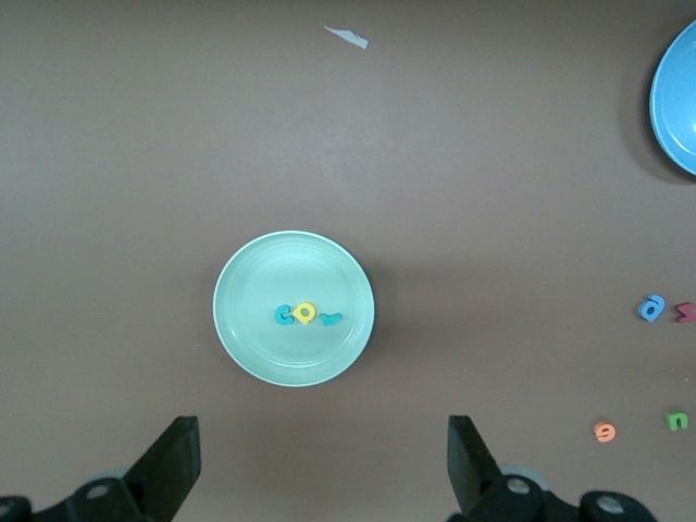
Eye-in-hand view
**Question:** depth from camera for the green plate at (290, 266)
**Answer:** It's 52.9 centimeters away.

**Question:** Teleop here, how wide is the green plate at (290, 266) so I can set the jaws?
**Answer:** Around 19.7 centimeters, I'd say.

